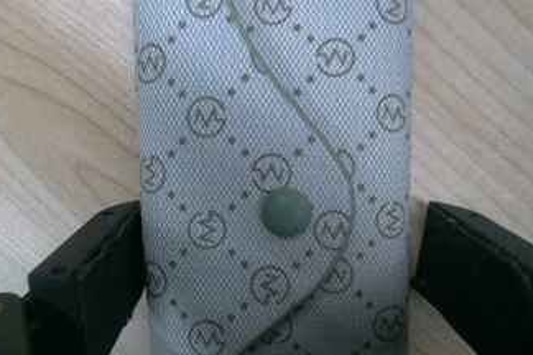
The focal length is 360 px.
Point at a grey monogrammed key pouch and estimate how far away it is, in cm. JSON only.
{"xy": [273, 78], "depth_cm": 7.5}
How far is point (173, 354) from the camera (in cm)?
8.1
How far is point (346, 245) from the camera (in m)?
0.076
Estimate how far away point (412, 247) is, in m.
0.089
